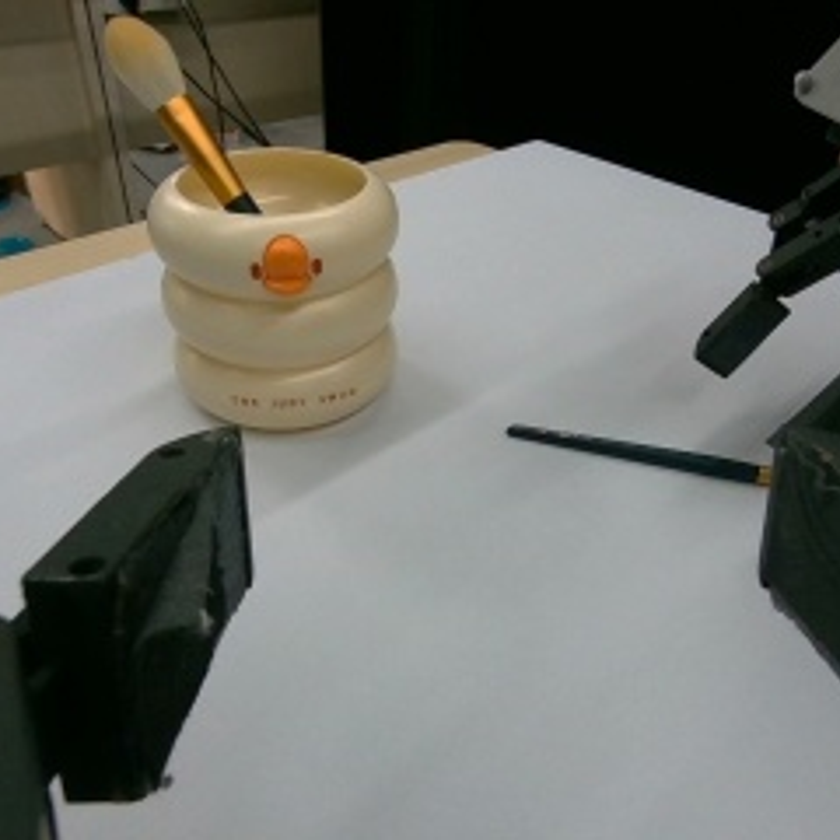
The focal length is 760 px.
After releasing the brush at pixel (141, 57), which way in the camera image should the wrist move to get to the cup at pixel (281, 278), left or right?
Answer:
right
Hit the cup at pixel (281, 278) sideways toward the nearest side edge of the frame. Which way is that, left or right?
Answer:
left
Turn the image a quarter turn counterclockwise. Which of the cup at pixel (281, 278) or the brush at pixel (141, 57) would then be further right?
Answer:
the cup
